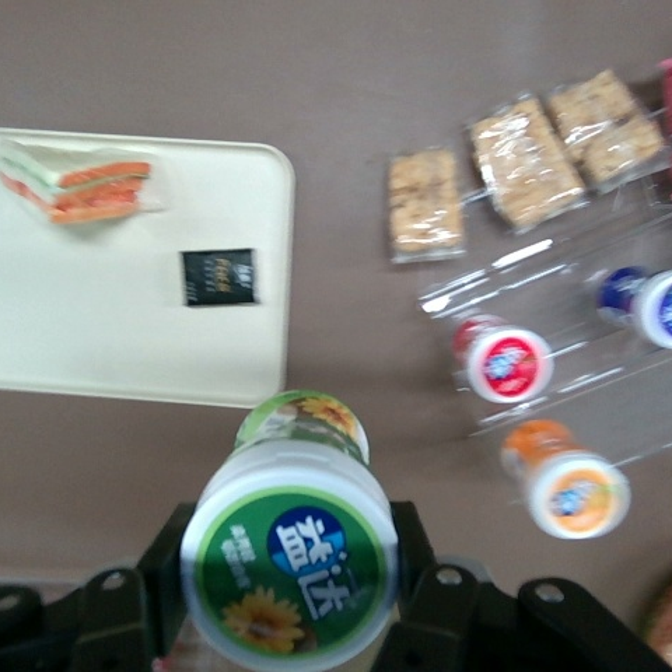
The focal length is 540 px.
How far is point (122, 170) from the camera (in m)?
0.499
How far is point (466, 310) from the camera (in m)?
0.547
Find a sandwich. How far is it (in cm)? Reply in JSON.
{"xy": [77, 184], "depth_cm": 45.8}
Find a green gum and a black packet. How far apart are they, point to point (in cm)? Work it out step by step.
Green gum: at (289, 538), depth ≈ 12.6 cm
Black packet: at (219, 275), depth ≈ 52.2 cm
Gap across the image ≈ 14.7 cm
Depth gap = 52.2 - 12.6 = 39.6 cm
Straight-line distance = √(gap across the image² + depth gap²) = √(14.7² + 39.6²) = 42.2 cm
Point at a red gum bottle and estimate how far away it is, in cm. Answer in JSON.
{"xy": [506, 361], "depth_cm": 38.3}
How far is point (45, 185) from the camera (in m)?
0.446
